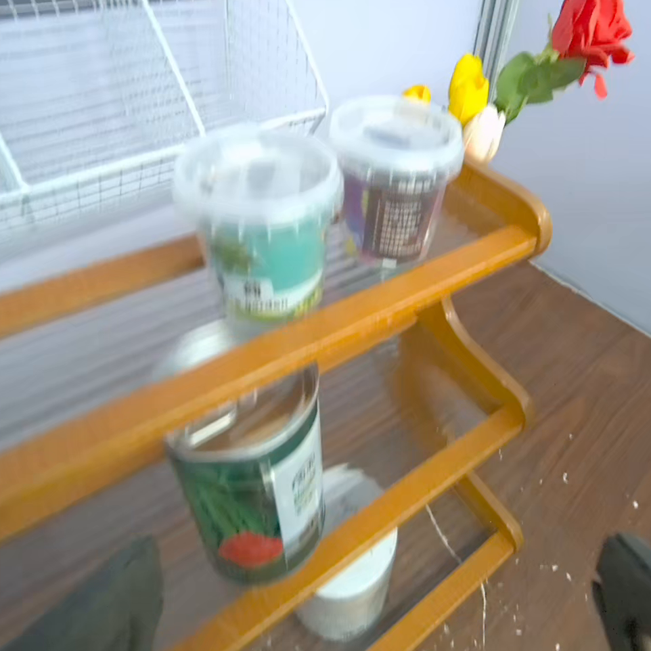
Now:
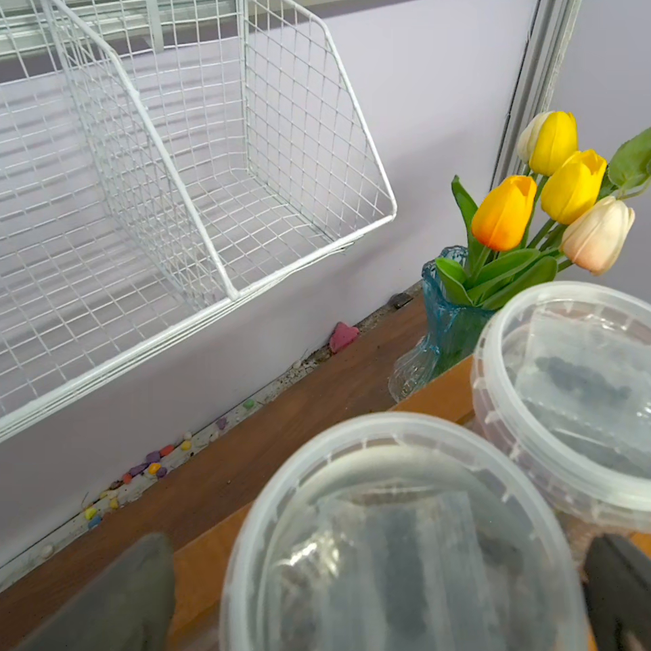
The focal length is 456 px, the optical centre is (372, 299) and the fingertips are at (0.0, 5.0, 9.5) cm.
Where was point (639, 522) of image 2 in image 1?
[391, 177]
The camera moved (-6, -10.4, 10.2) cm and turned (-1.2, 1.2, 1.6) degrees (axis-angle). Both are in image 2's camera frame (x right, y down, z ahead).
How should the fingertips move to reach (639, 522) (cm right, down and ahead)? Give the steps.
Match in image 1: (391, 177)
Lens distortion: small, but non-square pixels can throw off triangulation
Depth by eye ≈ 10.6 cm
Right of the camera ≈ 6.2 cm
Down from the camera ≈ 4.9 cm
From the fingertips = (right, down, depth) - fingertips = (6.2, 4.9, 10.6) - (0.0, 5.0, 9.5) = (6.2, -0.1, 1.1) cm
If I closed now, would that point be between the fingertips? no
